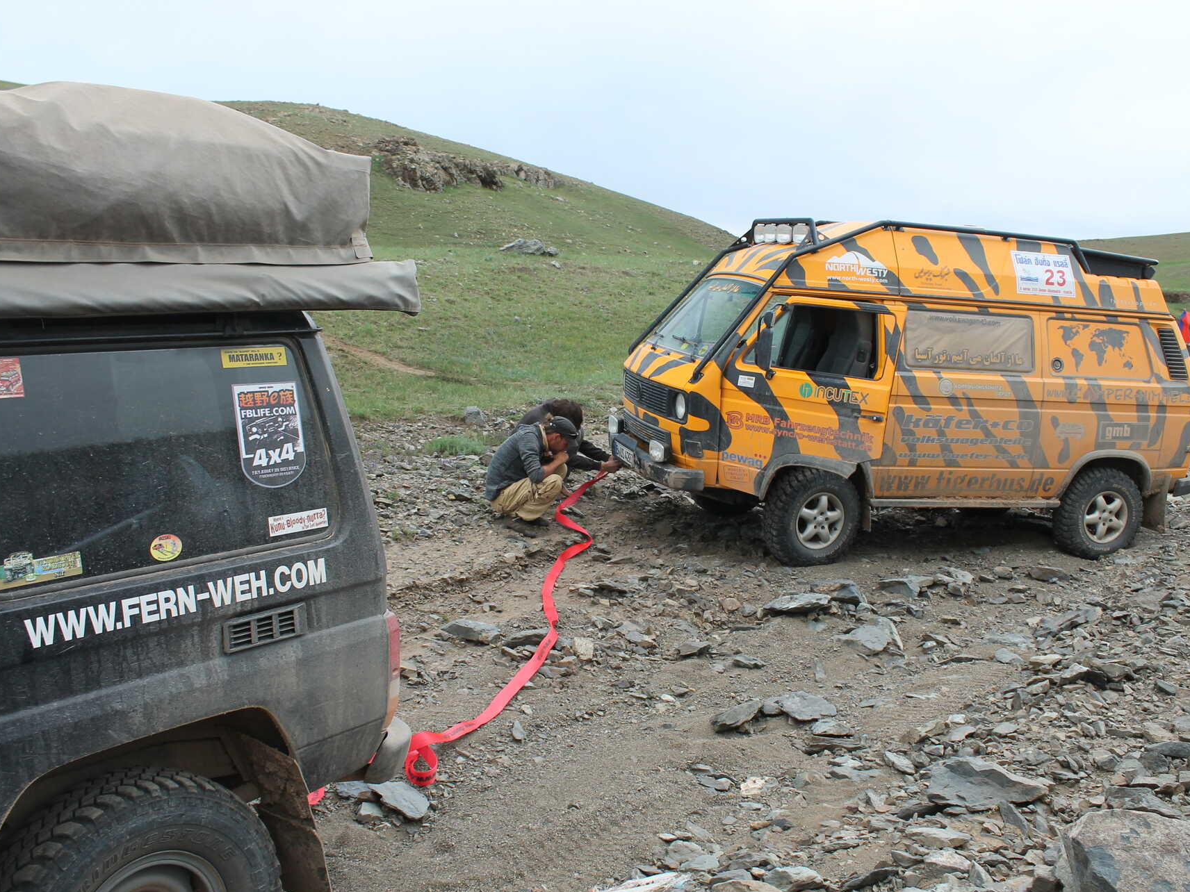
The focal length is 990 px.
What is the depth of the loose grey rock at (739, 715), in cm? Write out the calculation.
Edge pixels: (713, 728), (762, 703)
Real size: about 30.4 cm
Apparent size = sqrt((762 - 713)^2 + (728 - 703)^2) = 55 px
Distance = focal length * real size / apparent size = 990 * 30.4 / 55 = 547.2 cm
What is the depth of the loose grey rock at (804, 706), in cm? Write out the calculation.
Edge pixels: (782, 711), (831, 703)
Real size: about 28.7 cm
Apparent size = sqrt((831 - 782)^2 + (711 - 703)^2) = 50 px
Distance = focal length * real size / apparent size = 990 * 28.7 / 50 = 568.3 cm
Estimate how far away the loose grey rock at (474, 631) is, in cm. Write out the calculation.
Edge pixels: (441, 626), (500, 638)
Real size: about 39.7 cm
Apparent size = sqrt((500 - 441)^2 + (638 - 626)^2) = 60 px
Distance = focal length * real size / apparent size = 990 * 39.7 / 60 = 655.0 cm
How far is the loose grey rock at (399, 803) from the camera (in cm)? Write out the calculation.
Edge pixels: (371, 784), (425, 816)
Real size: about 29.1 cm
Apparent size = sqrt((425 - 371)^2 + (816 - 784)^2) = 63 px
Distance = focal length * real size / apparent size = 990 * 29.1 / 63 = 457.3 cm
